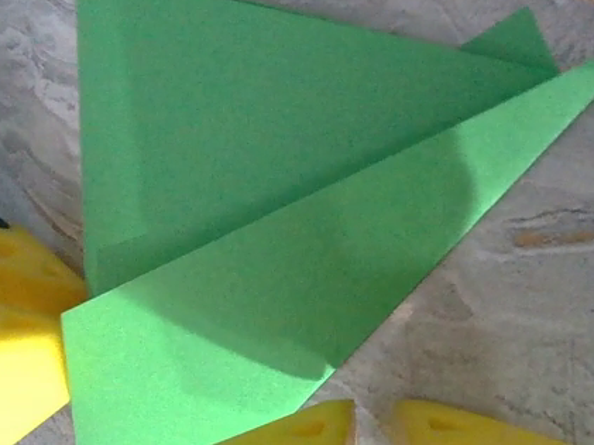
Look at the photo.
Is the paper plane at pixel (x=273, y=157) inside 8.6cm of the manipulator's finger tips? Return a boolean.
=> true
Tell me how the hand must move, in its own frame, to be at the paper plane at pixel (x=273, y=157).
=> left: 1.8cm; up: 4.1cm; forward: 1.8cm
